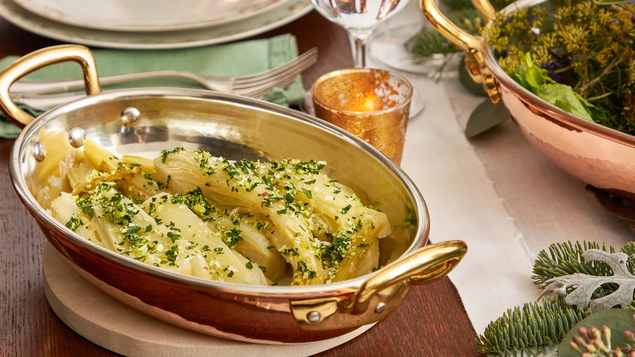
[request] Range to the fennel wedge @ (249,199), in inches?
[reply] Somewhere near 17.8in.
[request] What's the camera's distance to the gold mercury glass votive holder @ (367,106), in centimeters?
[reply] Estimated at 58.1cm.
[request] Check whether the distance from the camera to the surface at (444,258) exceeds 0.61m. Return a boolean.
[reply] false
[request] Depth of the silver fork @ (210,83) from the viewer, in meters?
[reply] It's 0.640m away.
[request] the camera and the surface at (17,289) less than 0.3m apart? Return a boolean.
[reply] false
